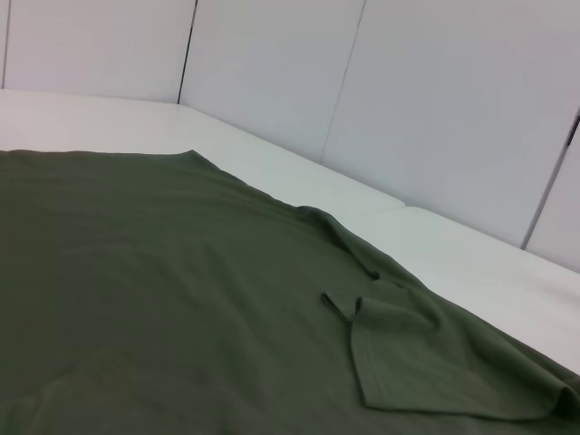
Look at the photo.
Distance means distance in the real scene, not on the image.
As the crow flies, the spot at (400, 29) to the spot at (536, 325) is 55.3 cm.
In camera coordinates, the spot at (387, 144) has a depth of 94.9 cm.
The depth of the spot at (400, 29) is 91.1 cm.
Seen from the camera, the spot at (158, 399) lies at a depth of 30.7 cm.
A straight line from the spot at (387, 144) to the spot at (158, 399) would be 72.6 cm long.
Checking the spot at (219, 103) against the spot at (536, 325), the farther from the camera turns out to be the spot at (219, 103).
